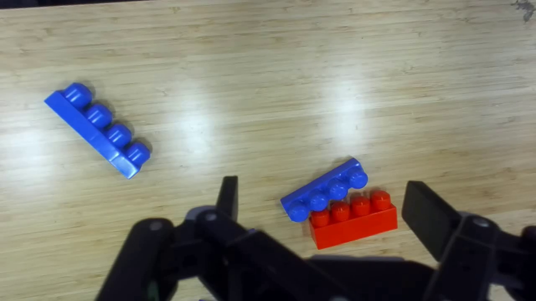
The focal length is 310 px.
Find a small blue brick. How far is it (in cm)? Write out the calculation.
Position in the image: (307, 200)
Opposite edges: (286, 213), (362, 169)
Apparent size = √((362 − 286)² + (213 − 169)²) = 88 px
Actual size ≈ 12.3 cm
Distance from the camera = focal length × actual size / apparent size = 310 × 12.3 / 88 = 43.3 cm
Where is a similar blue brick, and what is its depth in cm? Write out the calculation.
Position in the image: (68, 101)
Opposite edges: (86, 141), (111, 114)
Apparent size = √((111 − 86)² + (141 − 114)²) = 37 px
Actual size ≈ 4.1 cm
Distance from the camera = focal length × actual size / apparent size = 310 × 4.1 / 37 = 34.4 cm
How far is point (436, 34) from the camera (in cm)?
41.6
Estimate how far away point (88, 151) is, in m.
0.395
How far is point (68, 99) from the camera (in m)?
0.344
